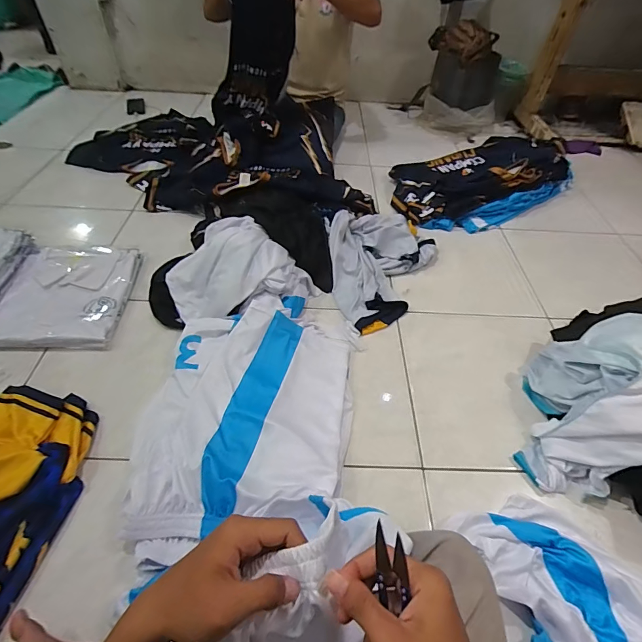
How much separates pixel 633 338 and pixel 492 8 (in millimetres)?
1511

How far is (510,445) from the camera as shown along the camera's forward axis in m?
0.737

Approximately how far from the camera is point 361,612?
0.265 meters

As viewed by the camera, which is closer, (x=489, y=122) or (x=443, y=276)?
(x=443, y=276)

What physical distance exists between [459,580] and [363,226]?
2.813 ft

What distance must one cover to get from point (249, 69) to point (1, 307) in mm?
944

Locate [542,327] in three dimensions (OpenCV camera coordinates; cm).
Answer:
(55.7, 1.6, 94.7)

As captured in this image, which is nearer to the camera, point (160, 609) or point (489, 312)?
point (160, 609)

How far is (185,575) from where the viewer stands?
0.905 ft

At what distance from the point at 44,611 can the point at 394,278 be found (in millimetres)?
919

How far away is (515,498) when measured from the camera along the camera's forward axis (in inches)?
26.01

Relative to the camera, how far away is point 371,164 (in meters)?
1.467

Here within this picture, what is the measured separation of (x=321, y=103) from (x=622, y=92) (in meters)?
1.297

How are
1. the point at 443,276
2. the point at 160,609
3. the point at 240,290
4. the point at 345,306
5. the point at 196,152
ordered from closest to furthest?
the point at 160,609
the point at 240,290
the point at 345,306
the point at 443,276
the point at 196,152

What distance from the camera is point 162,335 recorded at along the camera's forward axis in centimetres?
82.1

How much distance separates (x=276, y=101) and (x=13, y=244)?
0.913 metres

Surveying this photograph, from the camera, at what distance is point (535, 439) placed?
0.732 m

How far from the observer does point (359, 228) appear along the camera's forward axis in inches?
41.92

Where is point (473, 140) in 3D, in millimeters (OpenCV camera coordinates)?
(663, -782, 1636)

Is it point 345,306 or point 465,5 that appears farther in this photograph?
point 465,5

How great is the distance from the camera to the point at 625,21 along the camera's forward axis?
158.7 centimetres

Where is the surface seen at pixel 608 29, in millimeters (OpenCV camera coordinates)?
(1241, -1258, 1630)

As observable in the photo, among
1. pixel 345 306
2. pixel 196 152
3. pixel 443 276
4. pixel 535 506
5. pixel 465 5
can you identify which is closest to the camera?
pixel 535 506
